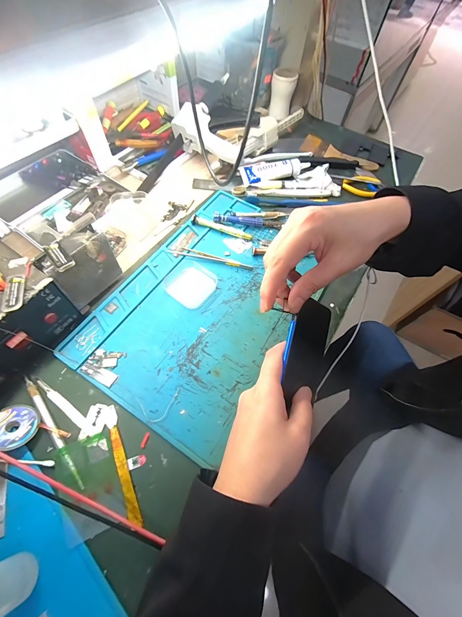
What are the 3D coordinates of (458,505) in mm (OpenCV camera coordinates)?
(184, 159, 213)

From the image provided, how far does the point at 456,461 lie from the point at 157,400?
0.992ft

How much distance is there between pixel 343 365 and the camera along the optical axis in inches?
26.60

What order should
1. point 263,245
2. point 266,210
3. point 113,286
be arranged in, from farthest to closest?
point 266,210 → point 263,245 → point 113,286

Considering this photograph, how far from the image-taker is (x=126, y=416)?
295 mm

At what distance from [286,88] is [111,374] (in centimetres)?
66.1

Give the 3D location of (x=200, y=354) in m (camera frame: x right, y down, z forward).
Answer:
(-0.039, 0.059, 0.334)

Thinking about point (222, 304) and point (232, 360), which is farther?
point (222, 304)

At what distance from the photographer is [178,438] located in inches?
11.27

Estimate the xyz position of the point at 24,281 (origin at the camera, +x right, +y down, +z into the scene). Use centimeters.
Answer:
(-21.5, -2.8, 27.2)

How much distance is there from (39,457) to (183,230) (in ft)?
1.133

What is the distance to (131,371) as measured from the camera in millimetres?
319

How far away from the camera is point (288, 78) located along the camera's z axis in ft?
1.812

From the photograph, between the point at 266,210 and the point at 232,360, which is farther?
the point at 266,210

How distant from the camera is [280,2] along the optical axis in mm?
500

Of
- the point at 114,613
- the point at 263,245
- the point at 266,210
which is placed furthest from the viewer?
the point at 266,210

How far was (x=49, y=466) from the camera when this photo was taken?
263 mm

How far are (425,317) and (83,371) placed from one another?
1.204 meters

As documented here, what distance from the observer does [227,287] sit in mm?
386

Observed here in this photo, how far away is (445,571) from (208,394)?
23.4cm

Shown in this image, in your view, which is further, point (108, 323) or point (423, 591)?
point (108, 323)

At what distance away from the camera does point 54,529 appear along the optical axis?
24.2cm

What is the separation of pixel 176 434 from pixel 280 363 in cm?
14.1
